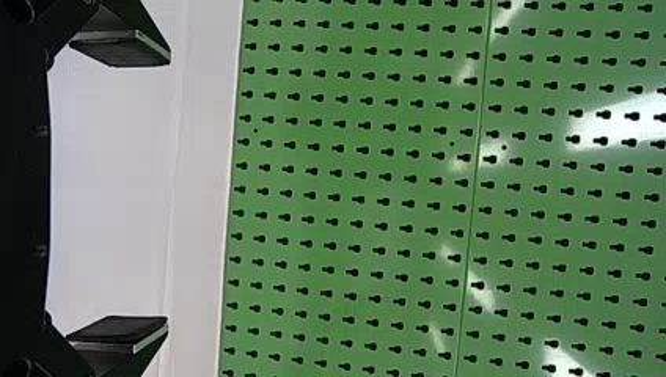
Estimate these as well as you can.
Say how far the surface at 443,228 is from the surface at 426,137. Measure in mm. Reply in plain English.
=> The distance from the surface at 443,228 to the surface at 426,137 is 184 mm.
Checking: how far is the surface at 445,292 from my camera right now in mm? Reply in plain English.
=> Relative to the camera, the surface at 445,292 sits at a depth of 671 mm.
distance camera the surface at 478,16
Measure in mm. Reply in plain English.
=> The range from the camera to the surface at 478,16 is 661 mm.
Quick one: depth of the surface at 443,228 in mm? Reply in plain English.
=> Looking through the camera, the surface at 443,228 is about 671 mm away.
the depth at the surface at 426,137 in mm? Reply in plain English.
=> From the viewpoint of this photo, the surface at 426,137 is 674 mm away.
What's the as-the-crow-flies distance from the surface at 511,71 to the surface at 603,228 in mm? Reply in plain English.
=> The 3D distance between the surface at 511,71 and the surface at 603,228 comes to 348 mm.
